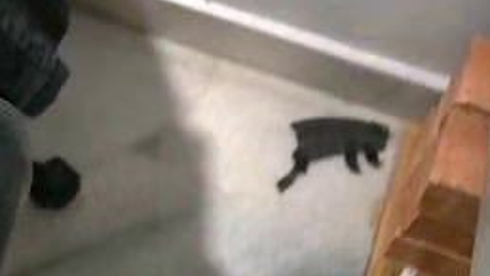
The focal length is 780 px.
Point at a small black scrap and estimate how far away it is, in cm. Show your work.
Position in the image: (323, 138)
Edges: (293, 155), (388, 131)
Apparent span = sqrt((388 - 293)^2 + (155 - 131)^2) = 98 px
Physical span ≈ 12.1 cm
Distance from the camera = focal length * physical span / apparent span = 780 * 12.1 / 98 = 96.3 cm
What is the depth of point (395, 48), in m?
0.874
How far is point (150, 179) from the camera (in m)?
0.885
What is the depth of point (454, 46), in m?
0.841
